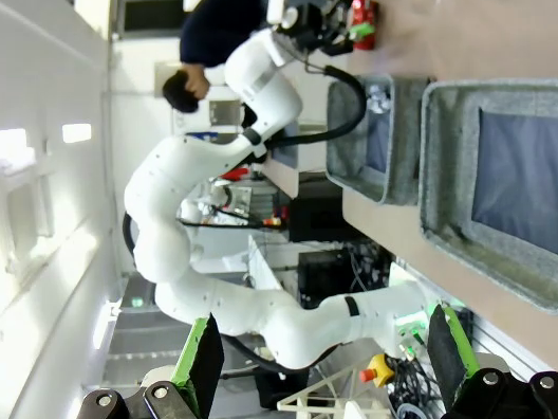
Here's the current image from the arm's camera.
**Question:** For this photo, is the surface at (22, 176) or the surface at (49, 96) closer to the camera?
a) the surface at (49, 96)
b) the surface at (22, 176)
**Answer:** b)

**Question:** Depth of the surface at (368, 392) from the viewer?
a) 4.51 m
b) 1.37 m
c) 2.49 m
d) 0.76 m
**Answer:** c)

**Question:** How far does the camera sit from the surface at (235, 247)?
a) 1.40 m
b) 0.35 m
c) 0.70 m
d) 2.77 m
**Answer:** d)

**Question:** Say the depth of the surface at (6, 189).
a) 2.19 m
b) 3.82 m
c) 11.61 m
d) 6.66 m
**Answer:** a)

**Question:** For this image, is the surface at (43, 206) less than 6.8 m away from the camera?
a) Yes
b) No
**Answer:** a)

